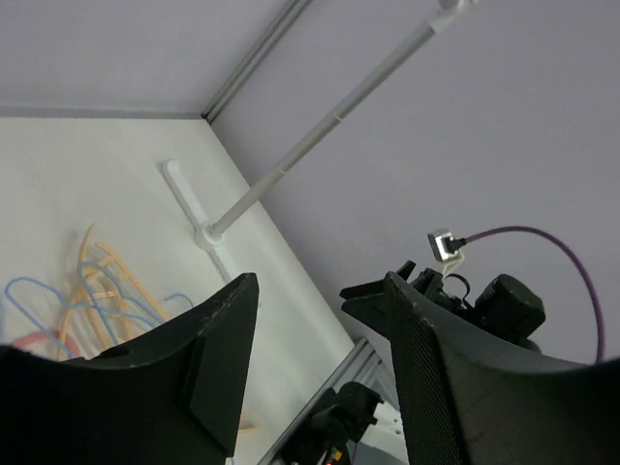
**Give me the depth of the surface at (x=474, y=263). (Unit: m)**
Depth: 0.809 m.

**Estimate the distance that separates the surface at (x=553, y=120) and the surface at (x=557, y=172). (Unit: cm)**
Roughly 9.5 cm in a straight line.

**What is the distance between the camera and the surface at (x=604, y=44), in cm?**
61.7 cm.

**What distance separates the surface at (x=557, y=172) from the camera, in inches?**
Around 27.2 in.

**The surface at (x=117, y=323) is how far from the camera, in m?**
The camera is 0.572 m from the surface at (x=117, y=323).

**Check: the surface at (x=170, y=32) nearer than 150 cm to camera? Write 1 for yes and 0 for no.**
1

